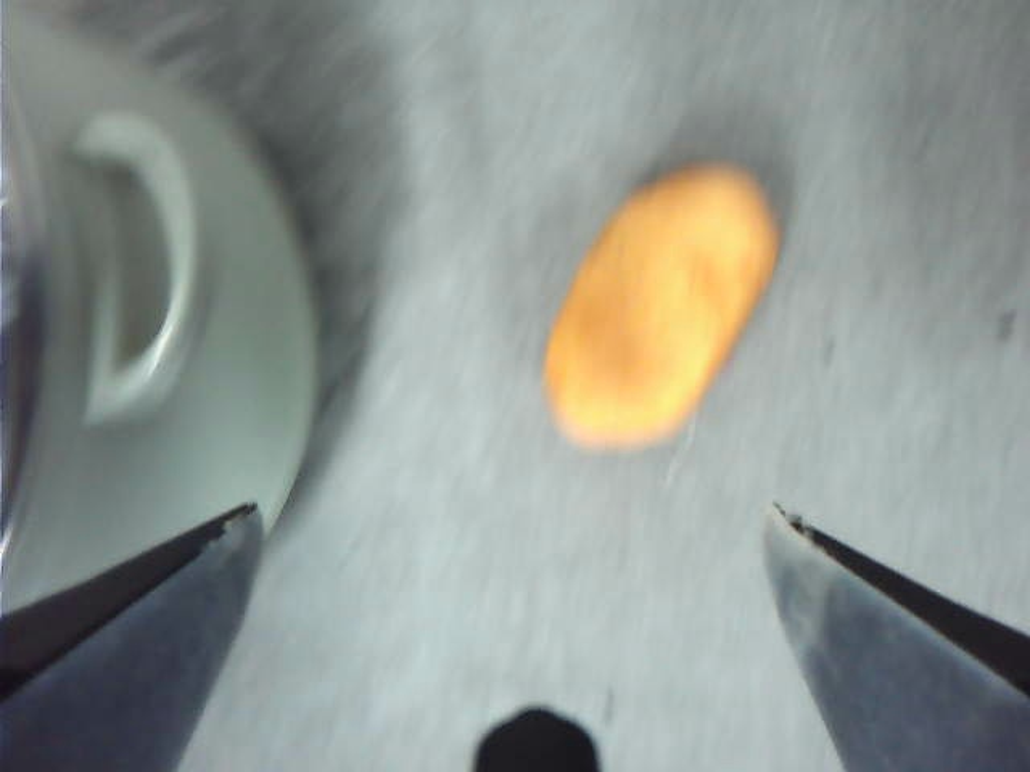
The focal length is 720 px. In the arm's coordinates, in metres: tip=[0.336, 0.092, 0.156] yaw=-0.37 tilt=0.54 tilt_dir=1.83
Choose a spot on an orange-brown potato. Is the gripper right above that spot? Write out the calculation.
Orange-brown potato: at (670, 282)
Going straight down, the gripper lands at: (654, 477)
Gap right in the picture ≈ 0.014 m
Gap up in the picture ≈ 0.061 m
Picture right, in the arm's axes = (cos(yaw), sin(yaw)) = (cos(-0.37), sin(-0.37)) = (0.932, -0.362)
Picture up, in the arm's axes = (-sin(yaw), cos(yaw)) = (0.362, 0.932)
Move = gap right · picture right + gap up · picture up = 0.014 · (0.932, -0.362) + 0.061 · (0.362, 0.932) = (0.035, 0.052) m
New position = tip + move = (0.336, 0.092) + (0.035, 0.052) = (0.371, 0.144) m
Distance to move = √(0.035² + 0.052²) = 0.063 m
Lined up (within 0.02 m)? 0.063 ≥ 0.02, so no
